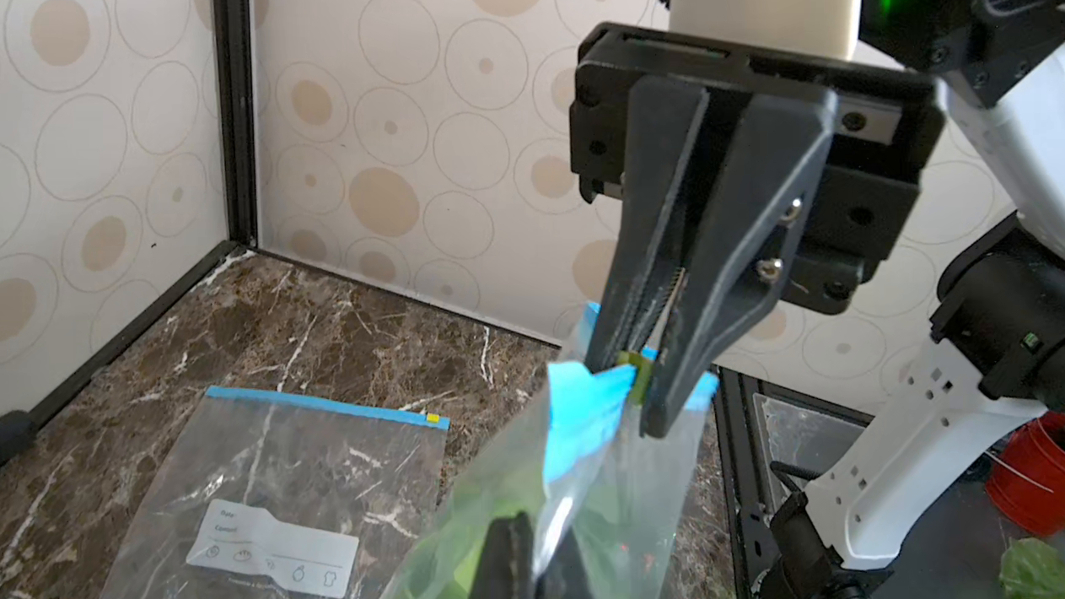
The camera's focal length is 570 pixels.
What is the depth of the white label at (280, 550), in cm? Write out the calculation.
Physical size ≈ 13.7 cm
Edges: (199, 529), (351, 569)
Size in pixels = √((351 − 199)² + (569 − 529)²) = 157 px
Depth = focal length × physical size / size in pixels = 570 × 13.7 / 157 = 49.7 cm
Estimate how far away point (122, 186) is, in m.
0.632
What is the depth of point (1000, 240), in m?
0.371
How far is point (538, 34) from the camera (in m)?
0.661
